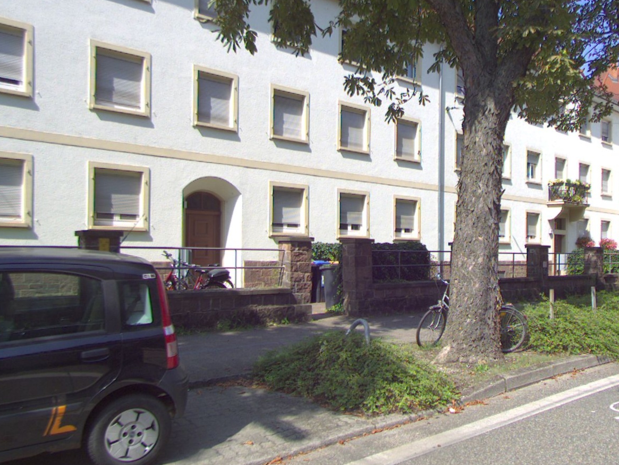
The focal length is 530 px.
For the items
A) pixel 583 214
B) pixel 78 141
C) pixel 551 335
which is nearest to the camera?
pixel 551 335

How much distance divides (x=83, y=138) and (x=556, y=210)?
72.5ft

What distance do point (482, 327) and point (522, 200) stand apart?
2013 centimetres

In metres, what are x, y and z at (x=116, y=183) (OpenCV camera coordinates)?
(-5.07, -1.23, 14.49)

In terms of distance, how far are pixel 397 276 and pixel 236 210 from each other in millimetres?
6242

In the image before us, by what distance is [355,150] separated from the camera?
62.3ft

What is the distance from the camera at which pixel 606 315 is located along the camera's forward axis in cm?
838

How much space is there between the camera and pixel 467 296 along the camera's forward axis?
683 cm

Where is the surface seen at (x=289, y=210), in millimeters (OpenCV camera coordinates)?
(-615, -684, 17571)

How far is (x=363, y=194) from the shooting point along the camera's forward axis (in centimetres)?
1933

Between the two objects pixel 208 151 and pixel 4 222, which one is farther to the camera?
pixel 208 151

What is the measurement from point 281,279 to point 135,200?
243 inches

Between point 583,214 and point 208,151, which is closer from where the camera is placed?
point 208,151

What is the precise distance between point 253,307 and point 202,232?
7257mm

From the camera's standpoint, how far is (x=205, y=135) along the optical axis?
1578 centimetres

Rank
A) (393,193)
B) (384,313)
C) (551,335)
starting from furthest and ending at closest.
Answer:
(393,193) > (384,313) > (551,335)

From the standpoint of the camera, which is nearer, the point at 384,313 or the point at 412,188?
the point at 384,313

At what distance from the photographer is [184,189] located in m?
15.5

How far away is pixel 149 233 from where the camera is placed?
48.5 feet

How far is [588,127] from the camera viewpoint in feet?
95.9

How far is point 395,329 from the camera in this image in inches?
374

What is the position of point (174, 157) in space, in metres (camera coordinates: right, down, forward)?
(-3.75, -2.02, 15.24)

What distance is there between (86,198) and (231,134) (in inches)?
178
